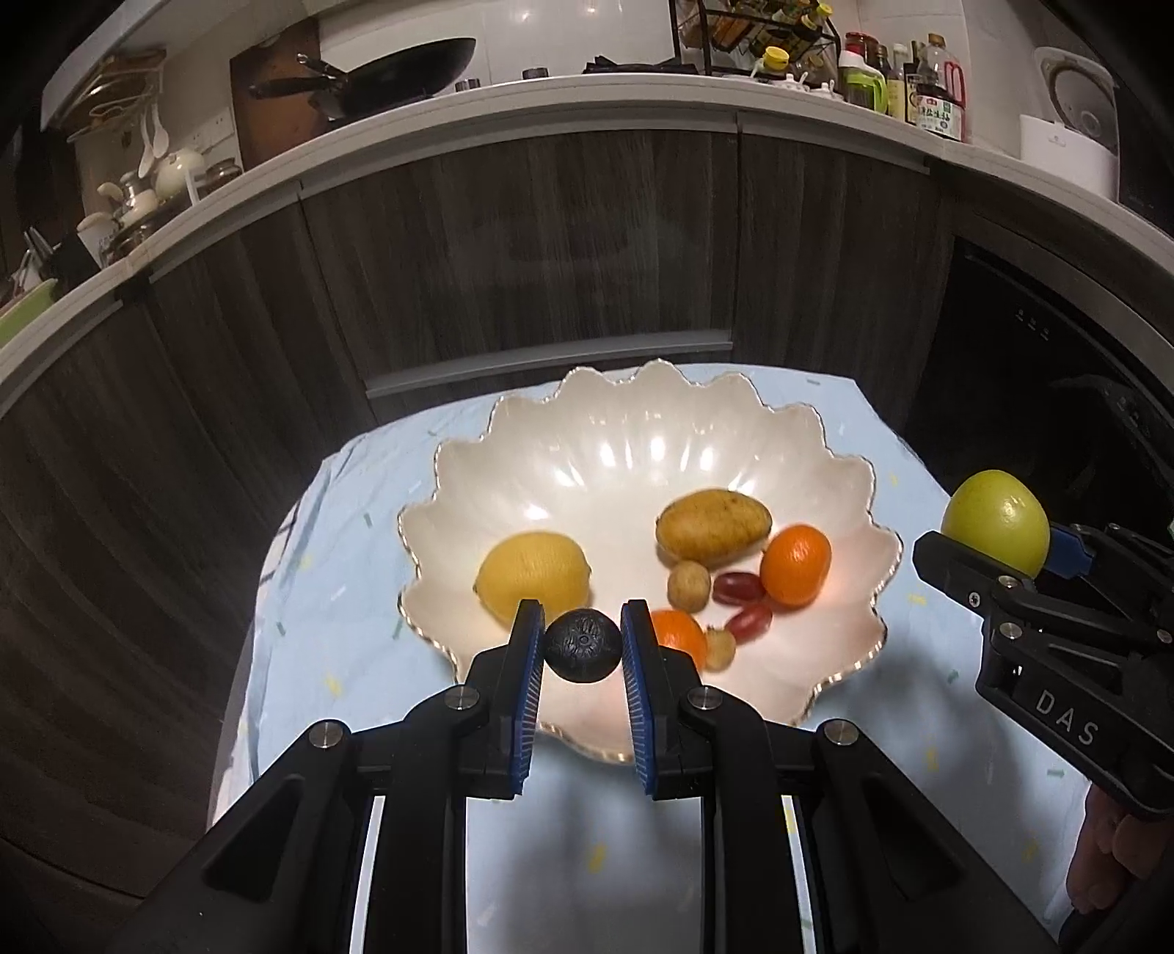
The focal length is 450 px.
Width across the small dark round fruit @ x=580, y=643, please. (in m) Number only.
0.021

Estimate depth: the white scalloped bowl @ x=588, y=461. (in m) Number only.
0.336

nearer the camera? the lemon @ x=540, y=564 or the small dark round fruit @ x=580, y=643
small dark round fruit

